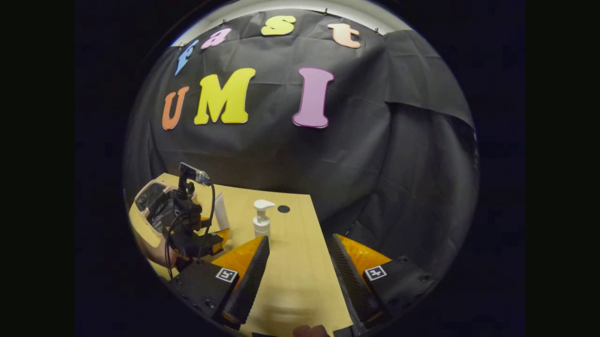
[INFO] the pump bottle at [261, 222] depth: 15.2 in.
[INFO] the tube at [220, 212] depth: 16.1 in.
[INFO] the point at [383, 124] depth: 27.0 in.
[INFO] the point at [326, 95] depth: 24.1 in.
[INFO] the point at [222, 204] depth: 16.3 in.
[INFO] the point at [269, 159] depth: 30.1 in.
